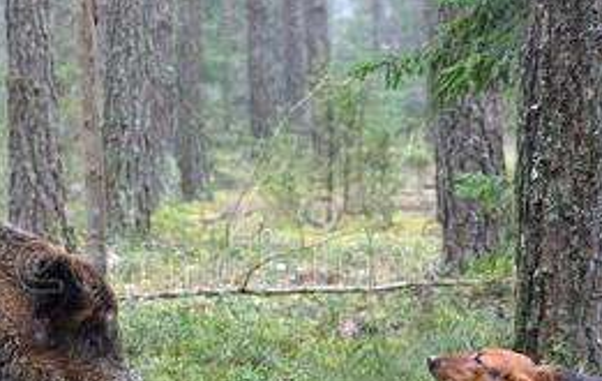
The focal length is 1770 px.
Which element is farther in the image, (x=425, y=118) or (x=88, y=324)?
(x=425, y=118)

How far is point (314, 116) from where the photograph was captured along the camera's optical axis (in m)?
26.1

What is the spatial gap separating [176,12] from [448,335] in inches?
913

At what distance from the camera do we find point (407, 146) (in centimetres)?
2850

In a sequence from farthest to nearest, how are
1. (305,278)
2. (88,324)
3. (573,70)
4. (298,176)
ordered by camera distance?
1. (298,176)
2. (305,278)
3. (573,70)
4. (88,324)

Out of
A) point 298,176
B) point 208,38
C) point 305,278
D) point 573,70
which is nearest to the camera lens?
point 573,70

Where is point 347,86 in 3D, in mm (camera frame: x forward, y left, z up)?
(21933, -566, 1279)

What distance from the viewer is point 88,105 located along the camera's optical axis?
43.2 ft

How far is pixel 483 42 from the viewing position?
42.4 ft

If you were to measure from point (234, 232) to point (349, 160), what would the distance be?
83.1 inches

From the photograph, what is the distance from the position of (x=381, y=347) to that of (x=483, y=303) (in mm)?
2447

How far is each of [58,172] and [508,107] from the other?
19.6m

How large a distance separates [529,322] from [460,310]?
386 centimetres

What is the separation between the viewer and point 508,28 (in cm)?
1282

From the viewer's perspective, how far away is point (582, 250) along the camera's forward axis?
32.9ft

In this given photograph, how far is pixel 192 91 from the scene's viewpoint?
30.7 m

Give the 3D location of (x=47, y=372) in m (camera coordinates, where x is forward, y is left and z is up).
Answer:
(7.97, 1.15, -0.83)

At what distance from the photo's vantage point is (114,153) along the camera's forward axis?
22.8 meters

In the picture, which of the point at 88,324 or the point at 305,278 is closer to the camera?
the point at 88,324

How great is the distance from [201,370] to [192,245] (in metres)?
8.35

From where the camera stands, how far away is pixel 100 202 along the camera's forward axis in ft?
43.8

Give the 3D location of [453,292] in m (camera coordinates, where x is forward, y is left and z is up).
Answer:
(15.19, -1.30, -0.87)
